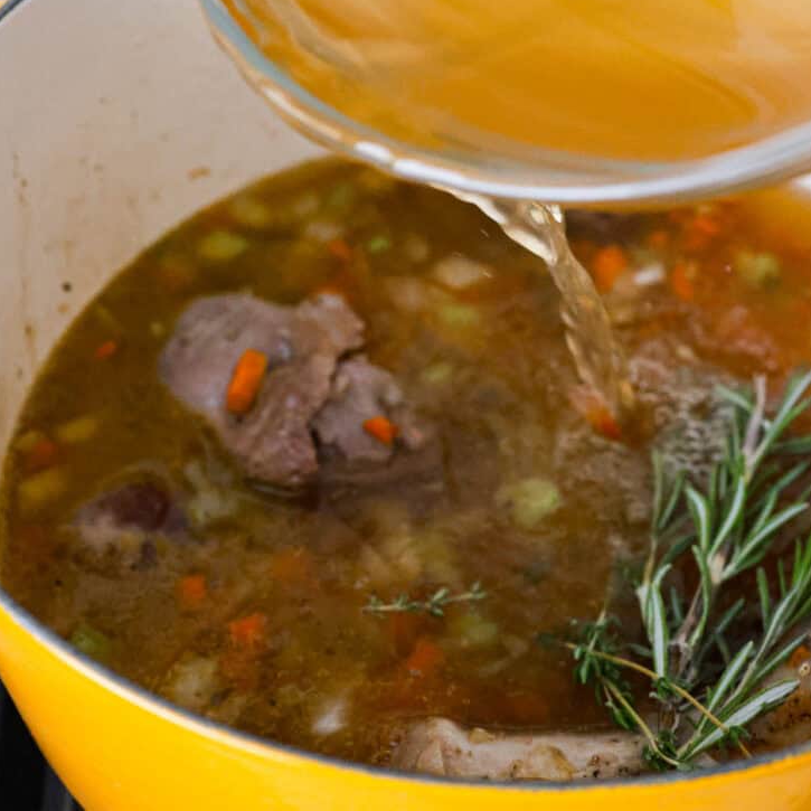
Q: What depth would a depth sensor at the camera report for the rosemary sprig near x=722, y=556 (metres)? A rough figure will do.
A: roughly 0.45 m
